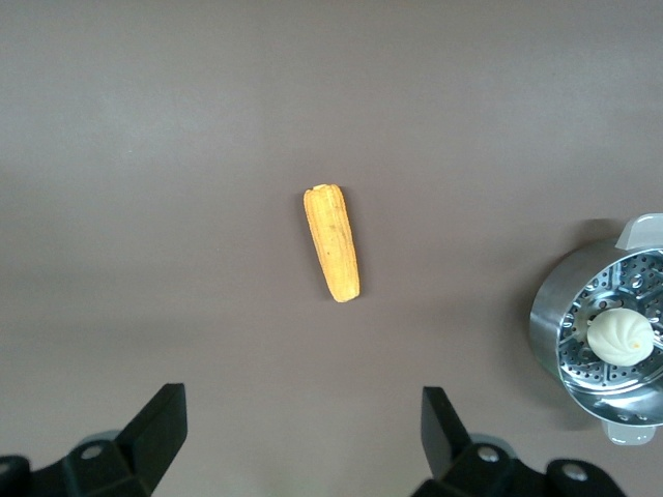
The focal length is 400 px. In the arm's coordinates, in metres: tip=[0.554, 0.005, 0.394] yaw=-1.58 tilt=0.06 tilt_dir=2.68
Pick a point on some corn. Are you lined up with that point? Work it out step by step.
Corn: at (333, 241)
Going straight down, the gripper lands at: (330, 249)
Offset right in the picture ≈ 0.003 m
Offset up in the picture ≈ 0.010 m
Picture right, in the arm's axes = (cos(yaw), sin(yaw)) = (cos(-1.58), sin(-1.58)) = (-0.009, -1.000)
Picture up, in the arm's axes = (-sin(yaw), cos(yaw)) = (1.000, -0.009)
Move = offset right · picture right + offset up · picture up = 0.003 · (-0.009, -1.000) + 0.010 · (1.000, -0.009) = (0.010, -0.003) m
New position = tip + move = (0.554, 0.005) + (0.010, -0.003) = (0.564, 0.002) m
Length of the move = √(0.010² + (-0.003)²) = 0.010 m
Lined up (within 0.02 m)? 0.010 < 0.02, so yes
